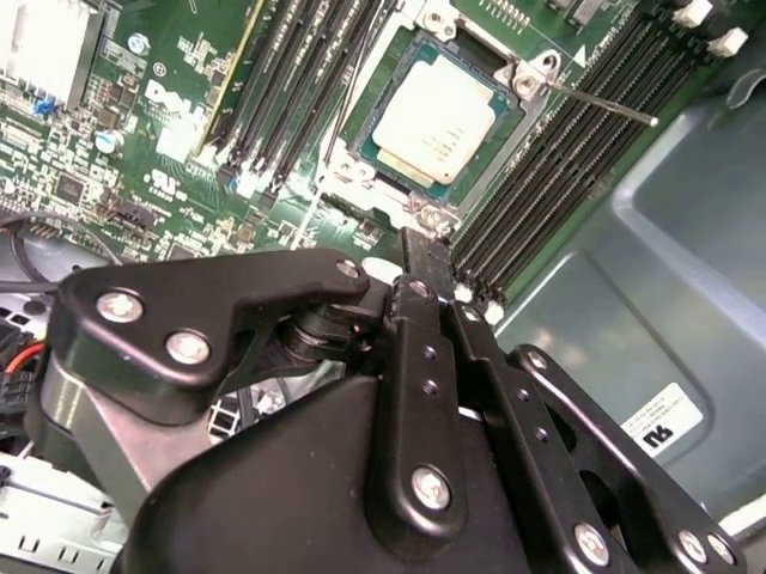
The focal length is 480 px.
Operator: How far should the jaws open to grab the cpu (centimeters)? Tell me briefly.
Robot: Just about 4.2 centimeters.
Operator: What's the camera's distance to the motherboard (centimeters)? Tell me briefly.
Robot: I'd estimate 21.3 centimeters.
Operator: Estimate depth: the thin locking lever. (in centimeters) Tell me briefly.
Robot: Looks like 16.1 centimeters.
